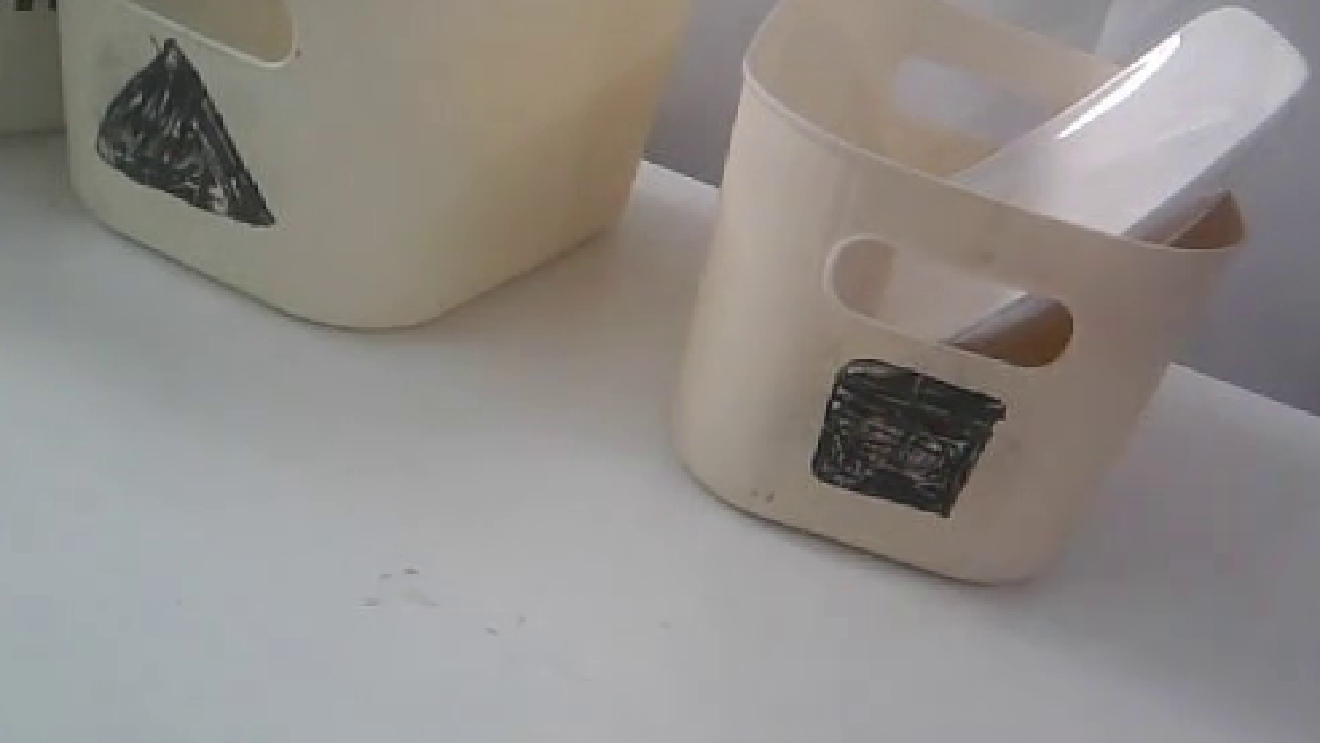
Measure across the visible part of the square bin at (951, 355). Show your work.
True size ≈ 15.3 cm
Edges: (719, 215), (1165, 364)
Size in pixels = √((1165 − 719)² + (364 − 215)²) = 470 px
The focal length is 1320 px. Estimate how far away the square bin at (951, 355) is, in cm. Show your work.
Depth = focal length × true size / size in pixels = 1320 × 15.3 / 470 = 43.0 cm
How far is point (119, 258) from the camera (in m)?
0.51
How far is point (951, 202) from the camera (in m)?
0.39
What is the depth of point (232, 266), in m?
0.48
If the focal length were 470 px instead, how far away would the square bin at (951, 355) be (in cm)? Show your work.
Depth = focal length × true size / size in pixels = 470 × 15.3 / 470 = 15.3 cm
